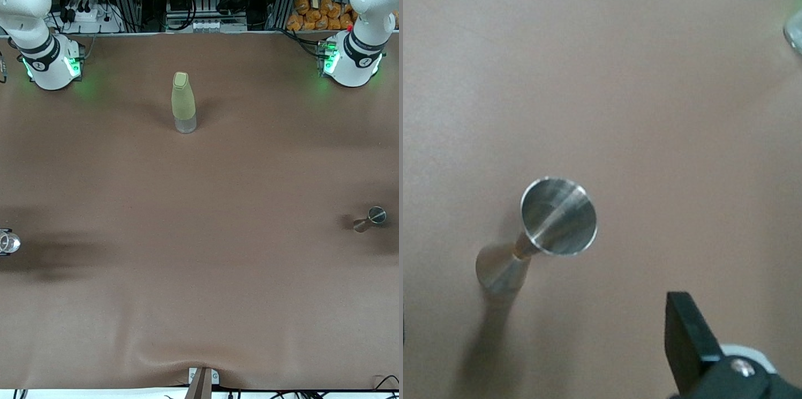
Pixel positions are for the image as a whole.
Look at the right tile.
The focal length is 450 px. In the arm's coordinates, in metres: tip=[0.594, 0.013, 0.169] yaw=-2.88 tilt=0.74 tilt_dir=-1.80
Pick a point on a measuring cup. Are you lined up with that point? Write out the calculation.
Measuring cup: at (542, 243)
Spot straight below the gripper: (448, 362)
Offset right in the image ≈ 0.030 m
Offset up in the image ≈ 0.053 m
Image right, in the arm's axes = (cos(yaw), sin(yaw)) = (cos(-2.88), sin(-2.88)) = (-0.966, -0.259)
Image up, in the arm's axes = (-sin(yaw), cos(yaw)) = (0.259, -0.966)
Move = offset right × image right + offset up × image up = 0.030 × (-0.966, -0.259) + 0.053 × (0.259, -0.966) = (-0.015, -0.059) m
New position = tip + move = (0.594, 0.013) + (-0.015, -0.059) = (0.579, -0.046) m
Length of the move = √((-0.015)² + (-0.059)²) = 0.061 m
Lined up (within 0.02 m)? 0.061 ≥ 0.02, so no
